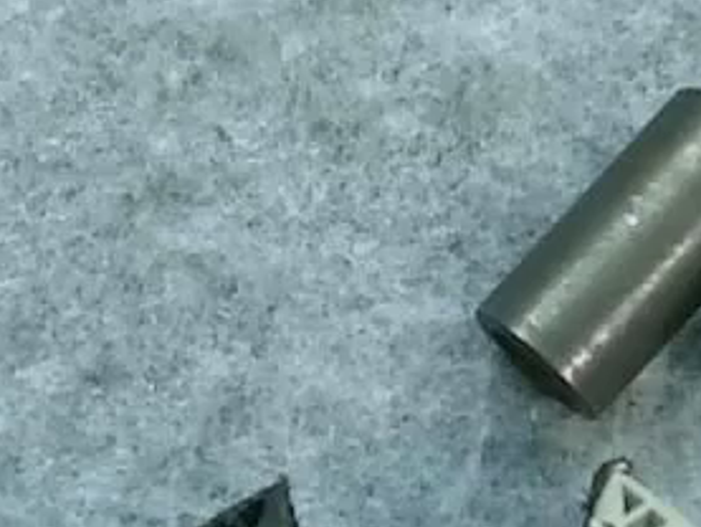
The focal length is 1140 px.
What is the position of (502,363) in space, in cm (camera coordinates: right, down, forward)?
(1.8, 1.2, 13.3)

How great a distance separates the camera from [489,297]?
12.5cm

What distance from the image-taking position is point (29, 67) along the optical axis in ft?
0.464

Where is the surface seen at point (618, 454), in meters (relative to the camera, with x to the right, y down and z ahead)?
(0.031, 0.022, 0.131)

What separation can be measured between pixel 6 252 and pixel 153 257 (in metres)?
0.018

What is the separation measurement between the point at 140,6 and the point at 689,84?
6.6cm

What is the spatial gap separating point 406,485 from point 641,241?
0.039m

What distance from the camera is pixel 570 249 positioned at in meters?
0.121

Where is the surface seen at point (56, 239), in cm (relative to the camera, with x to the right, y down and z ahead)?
(-3.5, -0.3, 13.8)

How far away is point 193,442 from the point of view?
0.134 m

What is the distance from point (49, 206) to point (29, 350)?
1.8cm

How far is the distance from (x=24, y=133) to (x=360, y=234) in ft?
0.140

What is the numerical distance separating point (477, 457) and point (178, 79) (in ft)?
0.189

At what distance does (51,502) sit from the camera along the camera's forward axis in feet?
0.440

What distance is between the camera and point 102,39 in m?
0.141

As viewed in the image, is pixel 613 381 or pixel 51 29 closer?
pixel 613 381

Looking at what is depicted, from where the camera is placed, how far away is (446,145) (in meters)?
0.137

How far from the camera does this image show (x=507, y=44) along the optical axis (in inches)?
5.44

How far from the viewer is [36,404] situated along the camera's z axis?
136 mm
